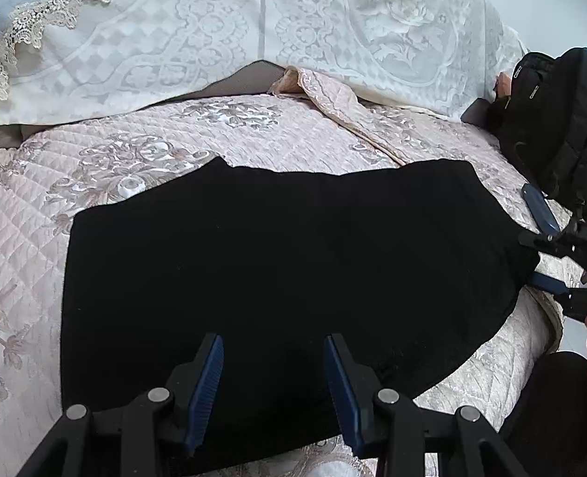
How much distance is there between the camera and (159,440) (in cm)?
5.3

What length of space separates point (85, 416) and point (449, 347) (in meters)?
0.198

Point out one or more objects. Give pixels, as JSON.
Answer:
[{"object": "black backpack", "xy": [565, 122]}, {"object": "white lace cover", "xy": [230, 29]}]

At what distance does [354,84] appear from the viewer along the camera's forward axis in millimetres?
539

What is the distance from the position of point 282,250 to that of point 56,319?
0.536 ft

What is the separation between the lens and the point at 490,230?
0.249 m

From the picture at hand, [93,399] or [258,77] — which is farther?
[258,77]

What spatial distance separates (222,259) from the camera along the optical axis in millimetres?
184

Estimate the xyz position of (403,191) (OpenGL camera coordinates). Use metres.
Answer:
(0.112, 0.049, -0.275)

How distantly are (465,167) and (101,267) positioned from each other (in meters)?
0.396

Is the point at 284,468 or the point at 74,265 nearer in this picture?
the point at 284,468

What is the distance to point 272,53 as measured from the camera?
44.7 cm

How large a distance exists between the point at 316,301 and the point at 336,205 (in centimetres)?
10.0

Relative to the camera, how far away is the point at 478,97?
2.513 ft

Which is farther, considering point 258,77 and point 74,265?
point 258,77

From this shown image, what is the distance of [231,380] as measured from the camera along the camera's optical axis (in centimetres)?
12.6

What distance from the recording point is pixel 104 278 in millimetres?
152

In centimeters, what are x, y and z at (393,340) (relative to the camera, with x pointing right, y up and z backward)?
(6.1, -6.0, -15.8)
